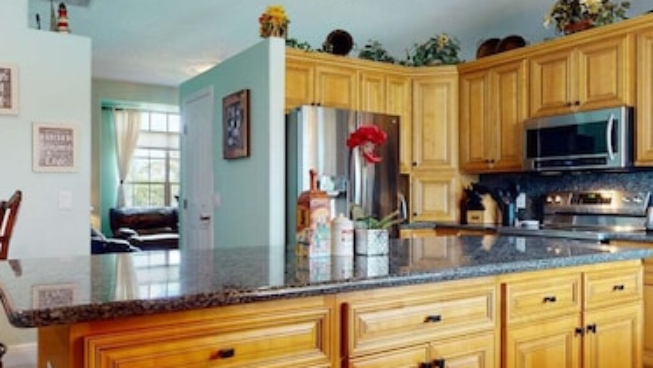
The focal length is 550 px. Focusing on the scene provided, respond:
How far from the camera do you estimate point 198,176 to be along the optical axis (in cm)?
502

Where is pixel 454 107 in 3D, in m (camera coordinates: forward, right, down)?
(4.94, 1.11, -0.67)

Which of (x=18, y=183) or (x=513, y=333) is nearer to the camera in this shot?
(x=513, y=333)

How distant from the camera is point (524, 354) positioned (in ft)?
6.25

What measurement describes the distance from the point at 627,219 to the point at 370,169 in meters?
1.83

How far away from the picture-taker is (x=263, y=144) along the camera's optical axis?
3949mm

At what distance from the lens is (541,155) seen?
14.0 ft

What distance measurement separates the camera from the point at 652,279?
3.31 m

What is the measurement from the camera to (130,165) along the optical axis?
8.39 metres

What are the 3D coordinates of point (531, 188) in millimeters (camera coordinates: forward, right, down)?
(4778, 1710, 41)

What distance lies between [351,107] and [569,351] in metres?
2.76

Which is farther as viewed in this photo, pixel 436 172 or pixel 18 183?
pixel 436 172

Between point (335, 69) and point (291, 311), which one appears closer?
point (291, 311)

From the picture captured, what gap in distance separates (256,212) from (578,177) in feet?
8.31

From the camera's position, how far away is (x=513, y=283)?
188 centimetres

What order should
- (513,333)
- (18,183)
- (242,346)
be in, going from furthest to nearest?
1. (18,183)
2. (513,333)
3. (242,346)

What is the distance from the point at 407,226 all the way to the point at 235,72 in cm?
194

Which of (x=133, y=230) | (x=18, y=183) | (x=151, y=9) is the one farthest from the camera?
(x=133, y=230)

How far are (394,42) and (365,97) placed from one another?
5.30ft

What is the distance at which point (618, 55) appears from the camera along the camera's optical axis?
384cm

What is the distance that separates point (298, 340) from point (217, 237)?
3.29 metres

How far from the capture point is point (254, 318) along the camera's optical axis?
133cm

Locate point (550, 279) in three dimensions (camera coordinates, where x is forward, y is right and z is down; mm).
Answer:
(1984, 778, 336)
